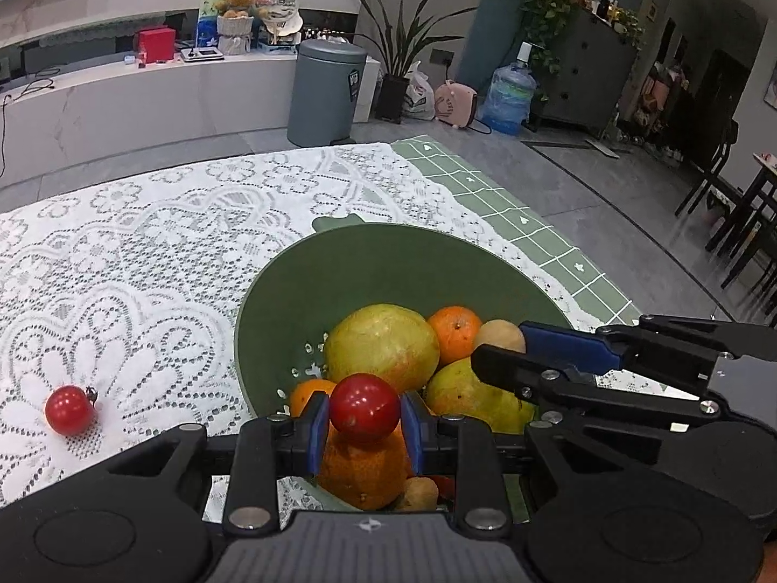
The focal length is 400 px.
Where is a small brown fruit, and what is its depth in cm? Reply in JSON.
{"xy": [501, 337], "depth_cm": 18.1}
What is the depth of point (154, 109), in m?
1.144
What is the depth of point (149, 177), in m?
0.392
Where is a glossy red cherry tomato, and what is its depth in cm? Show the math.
Pixel: (365, 407)
Opposite edges: (339, 383), (389, 433)
Apparent size = √((389 − 339)² + (433 − 383)²) = 71 px
Real size ≈ 2.7 cm
Depth = focal length × real size ÷ apparent size = 400 × 2.7 ÷ 71 = 15.2 cm
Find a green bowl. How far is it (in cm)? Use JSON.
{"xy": [389, 269], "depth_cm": 27.0}
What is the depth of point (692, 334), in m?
0.133
